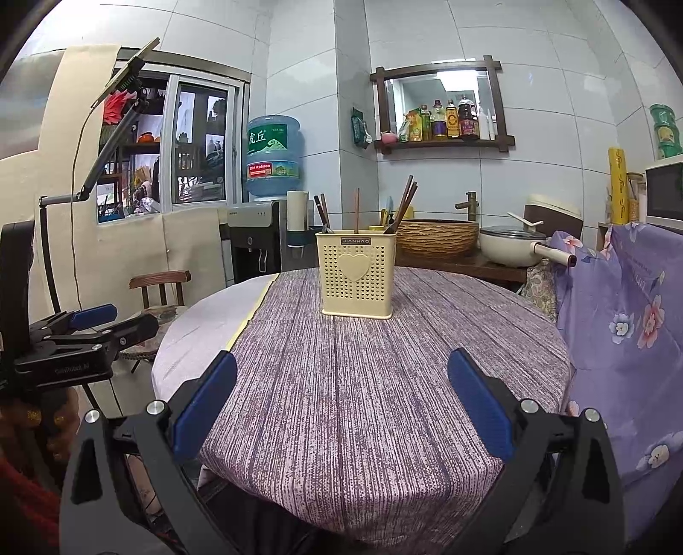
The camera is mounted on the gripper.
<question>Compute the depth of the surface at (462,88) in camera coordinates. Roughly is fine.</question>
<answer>105 centimetres</answer>
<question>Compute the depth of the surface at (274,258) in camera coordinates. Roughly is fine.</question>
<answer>108 centimetres</answer>
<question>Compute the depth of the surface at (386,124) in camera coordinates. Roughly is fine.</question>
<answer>132 centimetres</answer>
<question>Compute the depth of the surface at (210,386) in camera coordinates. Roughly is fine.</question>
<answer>8 centimetres</answer>
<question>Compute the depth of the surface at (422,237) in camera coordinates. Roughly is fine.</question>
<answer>98 centimetres</answer>
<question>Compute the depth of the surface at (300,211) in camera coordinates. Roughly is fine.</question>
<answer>104 centimetres</answer>
